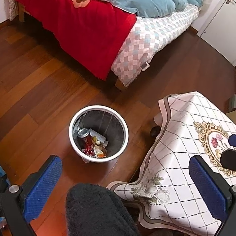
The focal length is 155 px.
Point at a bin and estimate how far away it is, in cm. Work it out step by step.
Location: (121, 125)
Edge pixels: (68, 134), (128, 134)
Size in pixels = 128 - 68 = 60 px
Real size: about 24.6 cm
Distance from the camera = focal length * real size / size in pixels = 155 * 24.6 / 60 = 63.5 cm
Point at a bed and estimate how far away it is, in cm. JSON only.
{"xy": [98, 16], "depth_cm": 74.1}
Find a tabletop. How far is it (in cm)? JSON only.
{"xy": [178, 141], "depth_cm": 51.3}
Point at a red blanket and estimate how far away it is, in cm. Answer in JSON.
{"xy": [83, 21], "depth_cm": 78.5}
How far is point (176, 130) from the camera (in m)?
0.568
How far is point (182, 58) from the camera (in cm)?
163.9
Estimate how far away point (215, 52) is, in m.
2.186
